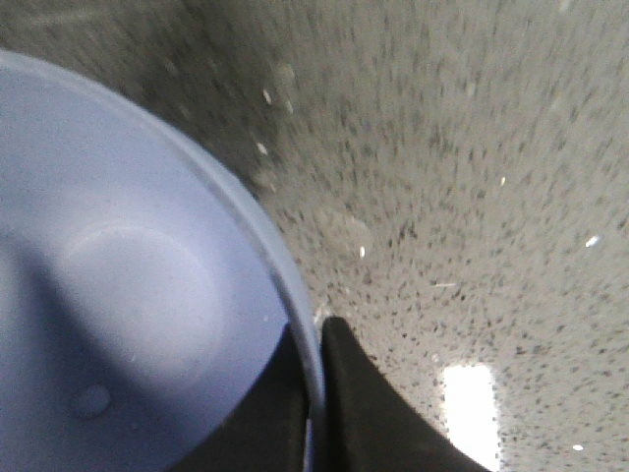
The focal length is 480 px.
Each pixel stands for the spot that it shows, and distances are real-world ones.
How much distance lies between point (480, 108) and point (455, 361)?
4.00 inches

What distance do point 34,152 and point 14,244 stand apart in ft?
0.114

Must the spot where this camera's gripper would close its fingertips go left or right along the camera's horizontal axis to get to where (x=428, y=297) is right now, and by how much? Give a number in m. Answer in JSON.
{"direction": "right", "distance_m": 0.044}

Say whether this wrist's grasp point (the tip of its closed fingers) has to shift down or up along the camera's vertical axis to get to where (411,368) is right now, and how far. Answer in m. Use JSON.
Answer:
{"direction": "down", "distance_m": 0.026}

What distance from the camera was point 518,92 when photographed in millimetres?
189

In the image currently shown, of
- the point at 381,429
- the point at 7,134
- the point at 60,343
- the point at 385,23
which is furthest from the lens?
the point at 385,23

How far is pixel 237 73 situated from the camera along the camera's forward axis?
0.192 meters

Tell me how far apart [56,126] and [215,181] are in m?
0.046

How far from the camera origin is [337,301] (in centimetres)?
19.7

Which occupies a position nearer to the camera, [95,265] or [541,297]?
[95,265]

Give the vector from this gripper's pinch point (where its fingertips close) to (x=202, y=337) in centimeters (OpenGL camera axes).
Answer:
(-3.7, -0.3, -3.4)

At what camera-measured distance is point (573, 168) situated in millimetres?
190

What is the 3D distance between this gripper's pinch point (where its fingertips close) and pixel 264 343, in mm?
26

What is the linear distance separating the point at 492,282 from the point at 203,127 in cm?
13.2

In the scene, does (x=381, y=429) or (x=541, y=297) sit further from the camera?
(x=541, y=297)

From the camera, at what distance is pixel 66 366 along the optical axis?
0.151 m

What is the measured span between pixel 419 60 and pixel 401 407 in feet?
0.490

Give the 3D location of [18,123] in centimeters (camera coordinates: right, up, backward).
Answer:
(-7.4, 2.5, -12.0)

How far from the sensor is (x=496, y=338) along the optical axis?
19.6cm

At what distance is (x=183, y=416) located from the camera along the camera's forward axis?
0.146 meters

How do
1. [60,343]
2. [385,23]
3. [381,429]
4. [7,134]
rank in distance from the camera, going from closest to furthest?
[381,429] < [7,134] < [60,343] < [385,23]

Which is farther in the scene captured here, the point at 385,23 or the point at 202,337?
the point at 385,23

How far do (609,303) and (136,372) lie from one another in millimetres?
179

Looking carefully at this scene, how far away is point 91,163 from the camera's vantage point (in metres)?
0.133

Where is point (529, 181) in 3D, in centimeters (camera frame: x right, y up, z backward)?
(8.3, 1.8, -19.1)

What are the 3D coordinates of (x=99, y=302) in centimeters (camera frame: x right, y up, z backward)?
(-6.9, -2.4, -15.3)

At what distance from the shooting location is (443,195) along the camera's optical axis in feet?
0.632
